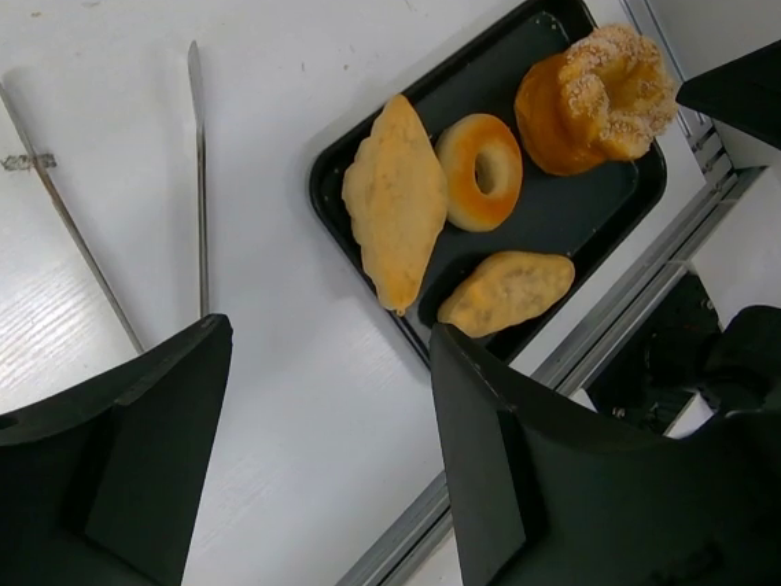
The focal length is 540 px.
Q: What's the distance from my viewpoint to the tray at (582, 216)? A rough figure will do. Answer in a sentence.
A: In this image, the depth of the tray at (582, 216) is roughly 53 centimeters.
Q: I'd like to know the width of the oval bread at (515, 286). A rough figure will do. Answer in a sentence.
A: The oval bread at (515, 286) measures 6 centimeters across.
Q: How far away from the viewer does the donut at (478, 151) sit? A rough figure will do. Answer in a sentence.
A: The camera sees the donut at (478, 151) at a depth of 44 centimeters.
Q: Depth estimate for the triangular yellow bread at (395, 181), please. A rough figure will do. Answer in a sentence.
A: The triangular yellow bread at (395, 181) appears at a camera distance of 39 centimeters.
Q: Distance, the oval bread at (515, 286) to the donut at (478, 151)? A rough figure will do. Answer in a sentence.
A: The direct distance between the oval bread at (515, 286) and the donut at (478, 151) works out to 12 centimeters.
